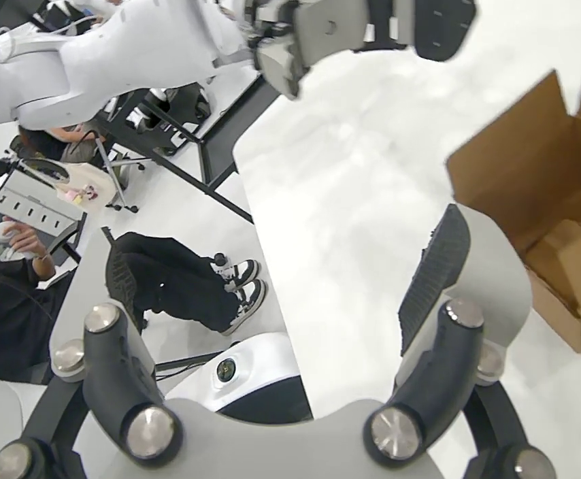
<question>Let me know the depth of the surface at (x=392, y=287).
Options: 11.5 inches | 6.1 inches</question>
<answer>11.5 inches</answer>
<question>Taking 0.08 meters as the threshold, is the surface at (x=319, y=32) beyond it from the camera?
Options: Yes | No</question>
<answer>Yes</answer>
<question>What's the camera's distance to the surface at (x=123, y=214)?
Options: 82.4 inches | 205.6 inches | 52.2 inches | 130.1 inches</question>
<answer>82.4 inches</answer>
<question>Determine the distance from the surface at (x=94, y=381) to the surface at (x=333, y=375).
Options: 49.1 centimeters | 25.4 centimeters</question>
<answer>25.4 centimeters</answer>
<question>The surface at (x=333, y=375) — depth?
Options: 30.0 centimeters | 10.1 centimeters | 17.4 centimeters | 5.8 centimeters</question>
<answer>30.0 centimeters</answer>
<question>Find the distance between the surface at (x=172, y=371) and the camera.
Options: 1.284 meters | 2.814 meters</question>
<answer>1.284 meters</answer>
